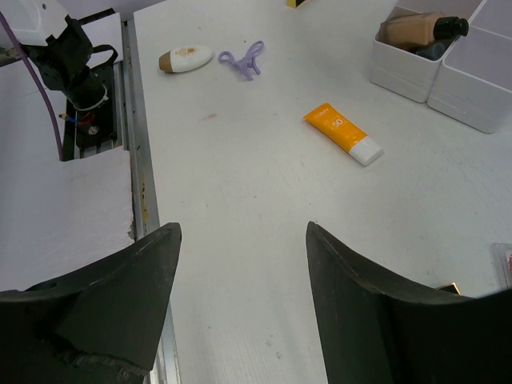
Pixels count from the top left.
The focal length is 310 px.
The arm must reach the dark cap seen at [449, 27], starting from the tube seen at [326, 119]; which direction across the image is that, left or right?
(1) right
(2) left
1
When pixel columns are numbered from the right, which object has the smaller column index, the dark cap seen at [449, 27] or the tube seen at [326, 119]?
(1) the dark cap
(2) the tube
1
